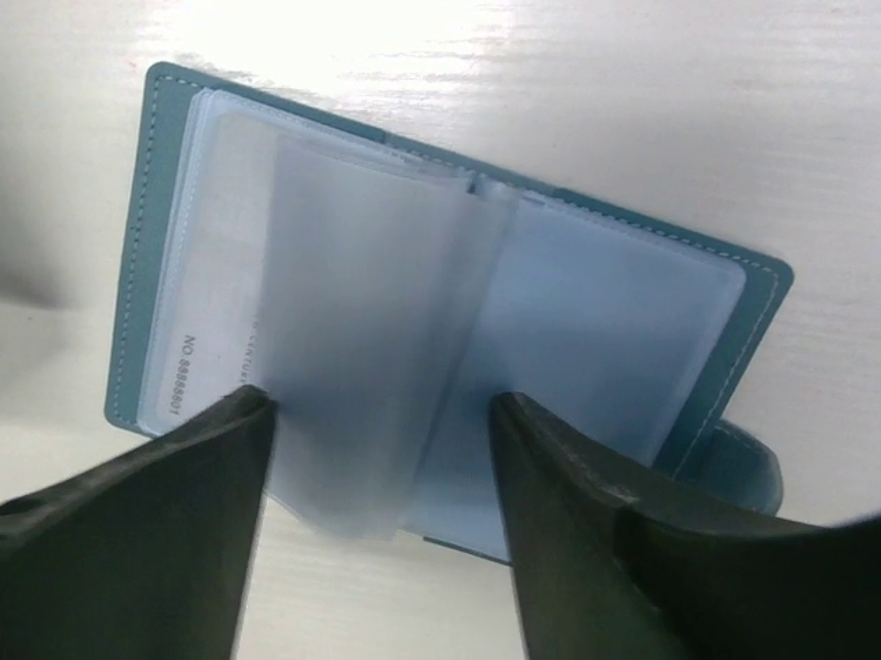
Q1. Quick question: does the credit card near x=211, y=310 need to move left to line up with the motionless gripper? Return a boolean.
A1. False

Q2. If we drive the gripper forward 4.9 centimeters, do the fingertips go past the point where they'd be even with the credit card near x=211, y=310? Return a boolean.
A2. True

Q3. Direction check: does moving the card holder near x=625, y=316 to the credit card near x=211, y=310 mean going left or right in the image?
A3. Left

